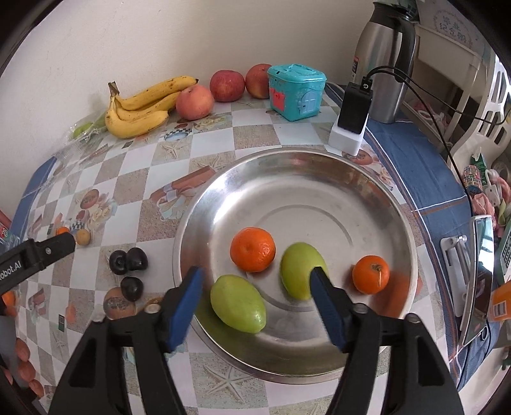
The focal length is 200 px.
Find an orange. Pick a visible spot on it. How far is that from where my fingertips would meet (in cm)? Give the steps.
Where the fingertips would meet: at (256, 273), depth ≈ 12.9 cm
Orange: at (252, 247), depth ≈ 15.9 cm
Forward = object depth - fingertip depth = 15.9 - 12.9 = 3.0 cm
Right of the fingertips ≈ -0.3 cm
Down from the fingertips ≈ -1.4 cm
Total distance = √(forward² + right² + down²) = √(3.0² + (-0.3)² + (-1.4)²) = 3.3 cm
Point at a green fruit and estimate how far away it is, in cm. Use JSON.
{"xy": [236, 301], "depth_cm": 13.7}
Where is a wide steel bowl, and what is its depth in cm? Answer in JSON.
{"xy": [315, 198], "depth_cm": 21.8}
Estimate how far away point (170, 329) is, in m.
0.063
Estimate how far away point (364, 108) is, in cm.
19.5
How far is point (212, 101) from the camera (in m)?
0.306
